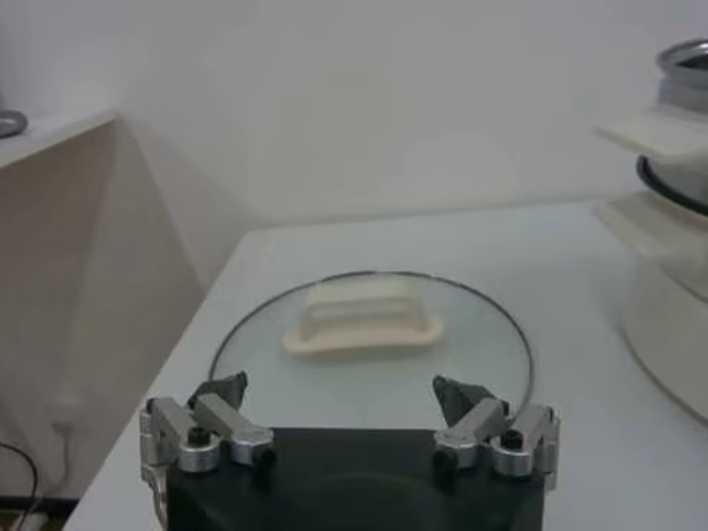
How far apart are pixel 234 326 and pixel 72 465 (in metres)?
0.82

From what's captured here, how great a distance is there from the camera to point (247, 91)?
2.029 ft

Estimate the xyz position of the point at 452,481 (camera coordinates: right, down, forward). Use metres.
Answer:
(0.029, 0.064, 0.141)

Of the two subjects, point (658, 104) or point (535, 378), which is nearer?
point (658, 104)

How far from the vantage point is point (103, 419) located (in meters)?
0.92

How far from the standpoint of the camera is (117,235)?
2.392 feet

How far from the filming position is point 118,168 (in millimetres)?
678

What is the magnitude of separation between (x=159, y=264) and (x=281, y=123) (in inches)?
12.14

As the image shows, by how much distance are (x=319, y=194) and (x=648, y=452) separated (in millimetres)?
489

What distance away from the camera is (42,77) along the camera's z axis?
627 millimetres

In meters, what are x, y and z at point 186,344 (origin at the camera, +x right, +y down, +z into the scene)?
(-0.164, 0.077, 0.454)

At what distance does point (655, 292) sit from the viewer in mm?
332

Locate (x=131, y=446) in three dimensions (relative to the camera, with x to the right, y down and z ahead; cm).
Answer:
(-16.5, 13.4, 33.8)

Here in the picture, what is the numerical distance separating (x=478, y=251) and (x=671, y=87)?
289 millimetres

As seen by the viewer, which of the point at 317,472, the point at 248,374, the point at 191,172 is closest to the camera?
the point at 317,472

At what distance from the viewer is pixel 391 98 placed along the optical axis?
2.006 ft

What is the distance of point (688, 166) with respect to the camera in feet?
0.79

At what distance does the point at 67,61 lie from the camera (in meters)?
0.62

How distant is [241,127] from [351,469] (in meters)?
0.57

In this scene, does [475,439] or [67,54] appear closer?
[475,439]

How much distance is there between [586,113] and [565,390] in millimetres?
398

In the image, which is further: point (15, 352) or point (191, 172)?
point (15, 352)

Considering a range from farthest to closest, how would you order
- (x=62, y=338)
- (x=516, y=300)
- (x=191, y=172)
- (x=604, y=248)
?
(x=62, y=338) > (x=191, y=172) > (x=604, y=248) > (x=516, y=300)
